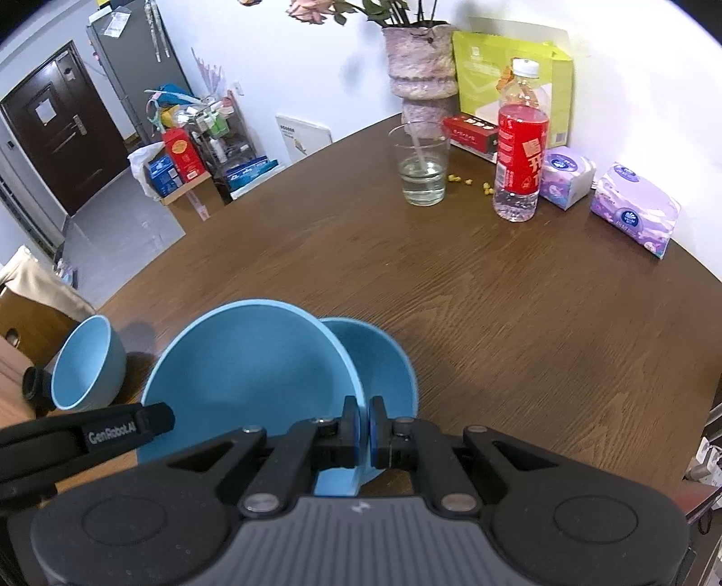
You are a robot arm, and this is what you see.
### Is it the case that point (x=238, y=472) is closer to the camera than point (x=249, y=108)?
Yes

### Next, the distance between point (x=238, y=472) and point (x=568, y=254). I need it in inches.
17.2

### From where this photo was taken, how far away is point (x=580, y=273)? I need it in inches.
13.8

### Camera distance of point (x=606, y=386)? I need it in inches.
10.7

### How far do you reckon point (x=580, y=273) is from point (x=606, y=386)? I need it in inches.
5.9

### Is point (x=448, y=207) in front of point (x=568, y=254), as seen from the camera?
No

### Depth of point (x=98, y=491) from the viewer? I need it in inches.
1.7

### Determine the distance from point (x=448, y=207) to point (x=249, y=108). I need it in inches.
60.1

